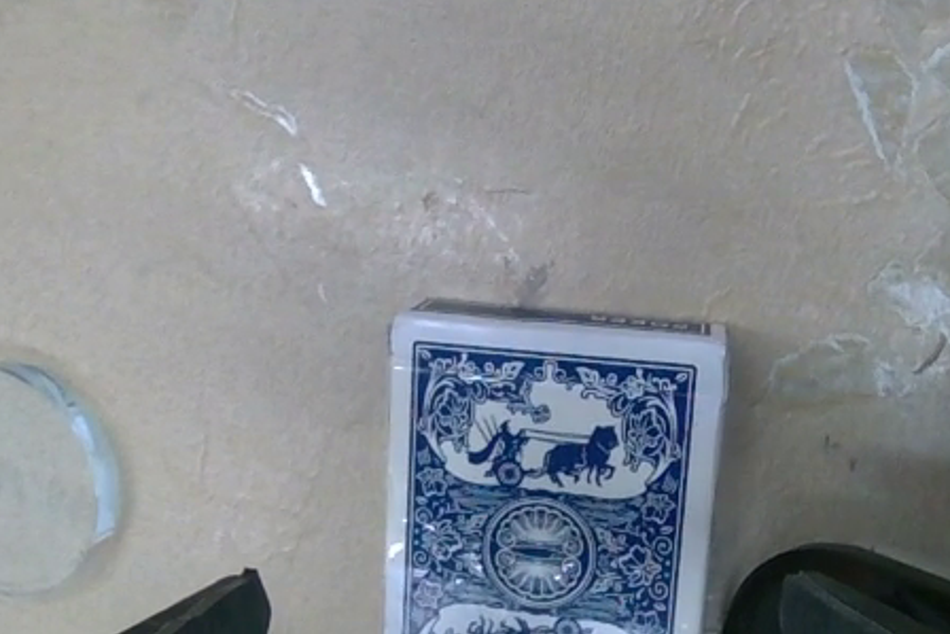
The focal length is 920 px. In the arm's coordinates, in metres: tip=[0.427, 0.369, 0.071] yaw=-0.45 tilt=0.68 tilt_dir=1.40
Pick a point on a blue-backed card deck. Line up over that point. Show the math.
Blue-backed card deck: pixel (556, 408)
Where the gripper would land: (562, 529)
Error right in the picture ~ -0.001 m
Error up in the picture ~ 0.024 m
Picture right, in the arm's axes = (cos(yaw), sin(yaw)) = (cos(-0.45), sin(-0.45)) = (0.900, -0.435)
Picture up, in the arm's axes = (-sin(yaw), cos(yaw)) = (0.435, 0.900)
Move = error right * picture right + error up * picture up = -0.001 * (0.900, -0.435) + 0.024 * (0.435, 0.900) = (0.010, 0.022) m
Goal = tip + move = (0.427, 0.369) + (0.010, 0.022) = (0.437, 0.391) m
Length of the move = sqrt(0.010**2 + 0.022**2) = 0.024 m
Lined up already (within 0.02 m)? 0.024 >= 0.02, so no
